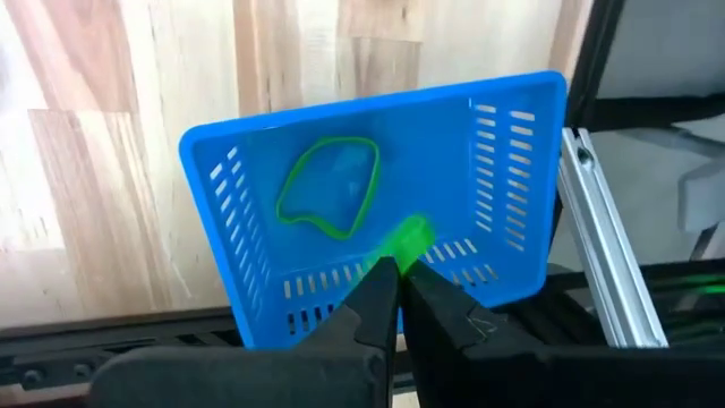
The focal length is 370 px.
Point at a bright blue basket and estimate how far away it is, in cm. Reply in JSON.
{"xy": [227, 227], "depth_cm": 15.0}
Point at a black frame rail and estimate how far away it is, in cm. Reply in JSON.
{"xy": [648, 112], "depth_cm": 23.9}
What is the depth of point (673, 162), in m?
0.263
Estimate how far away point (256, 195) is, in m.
0.194
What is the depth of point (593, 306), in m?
0.235
